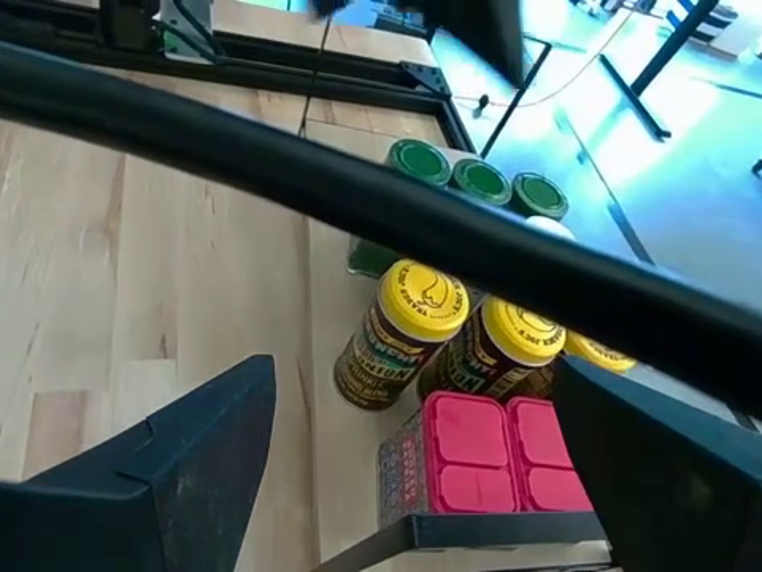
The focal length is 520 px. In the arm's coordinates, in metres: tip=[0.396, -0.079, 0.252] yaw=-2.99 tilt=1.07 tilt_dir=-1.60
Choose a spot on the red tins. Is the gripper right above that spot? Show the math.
Red tins: pixel (488, 453)
Where the gripper would land: below the image
Error right in the image ≈ 0.098 m
Error up in the image ≈ 0.046 m
Image right, in the arm's axes = (cos(yaw), sin(yaw)) = (cos(-2.99), sin(-2.99)) = (-0.989, -0.151)
Image up, in the arm's axes = (-sin(yaw), cos(yaw)) = (0.151, -0.989)
Move = error right · image right + error up · image up = 0.098 · (-0.989, -0.151) + 0.046 · (0.151, -0.989) = (-0.090, -0.060) m
Target = tip + move = (0.396, -0.079) + (-0.090, -0.060) = (0.306, -0.139) m
Length of the move = √((-0.090)² + (-0.060)²) = 0.108 m
Lined up (within 0.02 m)? 0.108 ≥ 0.02, so no
